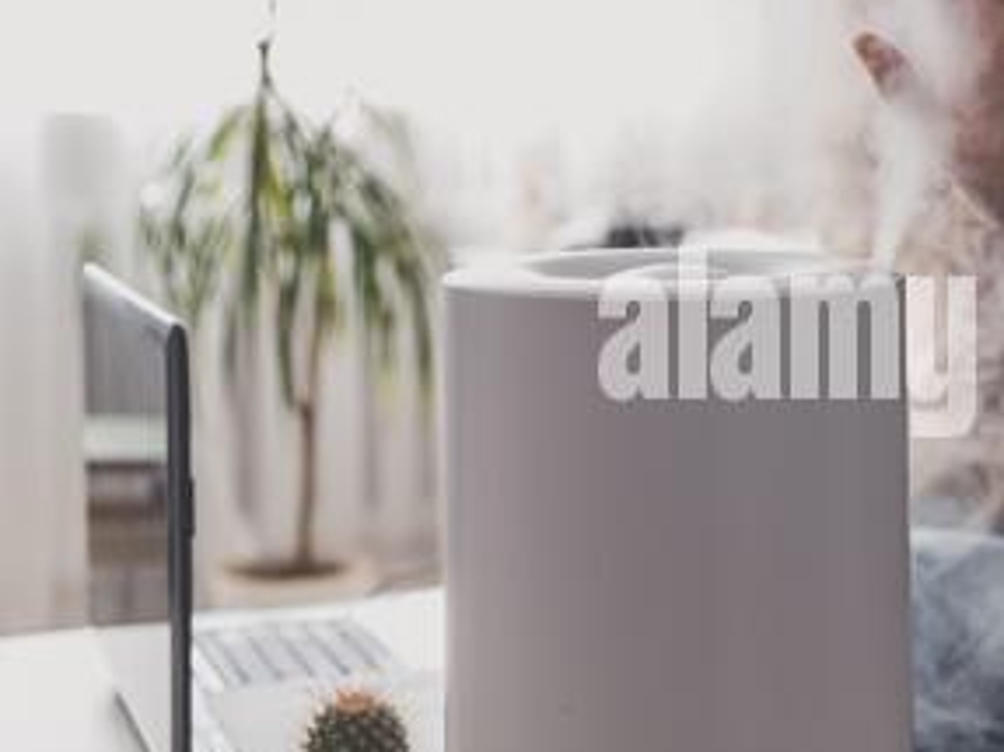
depth reading for the laptop keyboard: 145.7 cm
the white humidifier vs the laptop farther: the laptop
Euclidean the laptop located at column 152, row 596–the humidifier lid located at column 645, row 271: 40.2 cm
the humidifier lid z distance from camera: 100.6 cm
pixel column 495, row 501 distance from lens: 97.1 cm
pixel column 582, row 561 z-depth: 95.3 cm
camera range to pixel column 498, row 341: 96.4 cm
